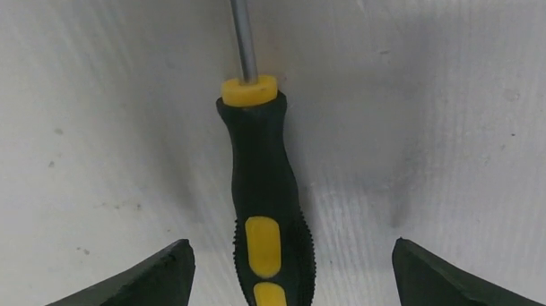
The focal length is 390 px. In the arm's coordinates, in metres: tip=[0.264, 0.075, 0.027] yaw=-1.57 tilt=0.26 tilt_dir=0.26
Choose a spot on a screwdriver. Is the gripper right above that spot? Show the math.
Screwdriver: pixel (274, 262)
Going straight down, the gripper lands at: (294, 244)
Offset right in the picture ≈ -0.006 m
Offset up in the picture ≈ -0.002 m
Picture right, in the arm's axes = (cos(yaw), sin(yaw)) = (cos(-1.57), sin(-1.57)) = (0.001, -1.000)
Picture up, in the arm's axes = (-sin(yaw), cos(yaw)) = (1.000, 0.001)
Move = offset right × picture right + offset up × picture up = -0.006 × (0.001, -1.000) + (-0.002) × (1.000, 0.001) = (-0.002, 0.006) m
New position = tip + move = (0.264, 0.075) + (-0.002, 0.006) = (0.262, 0.081) m
Distance to move = √((-0.002)² + 0.006²) = 0.006 m
Lined up (within 0.02 m)? 0.006 < 0.02, so yes
